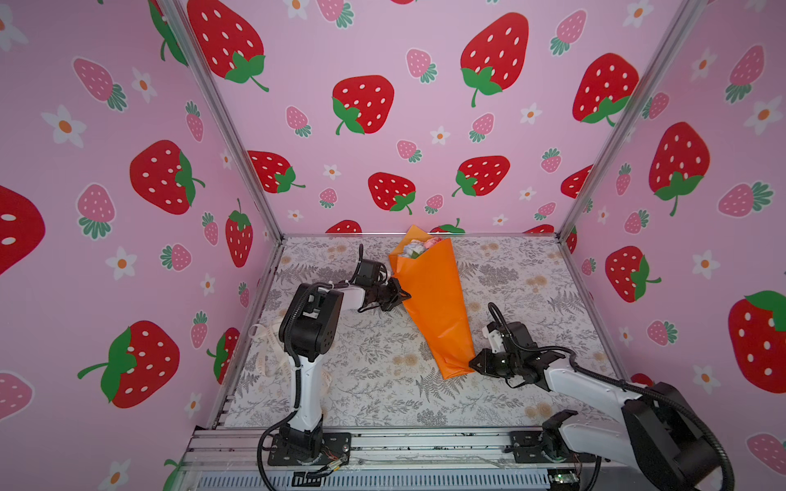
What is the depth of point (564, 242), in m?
1.281
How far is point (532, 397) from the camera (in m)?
0.838
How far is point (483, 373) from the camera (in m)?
0.784
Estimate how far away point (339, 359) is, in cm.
90.9
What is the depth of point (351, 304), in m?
0.743
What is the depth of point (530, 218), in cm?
122.4
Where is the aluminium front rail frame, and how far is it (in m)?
(221, 458), 0.750 m
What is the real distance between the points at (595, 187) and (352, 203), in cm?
89.1
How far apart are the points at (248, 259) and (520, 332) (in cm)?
91.2
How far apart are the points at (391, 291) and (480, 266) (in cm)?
39.8
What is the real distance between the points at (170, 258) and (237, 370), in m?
0.398
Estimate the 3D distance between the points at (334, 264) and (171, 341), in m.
0.553
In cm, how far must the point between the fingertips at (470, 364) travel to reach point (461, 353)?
4.1
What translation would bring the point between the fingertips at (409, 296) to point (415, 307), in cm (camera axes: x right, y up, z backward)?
1.8, -3.4, 3.9
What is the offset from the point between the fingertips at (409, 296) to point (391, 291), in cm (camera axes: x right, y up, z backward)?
-5.8, 2.6, 8.2
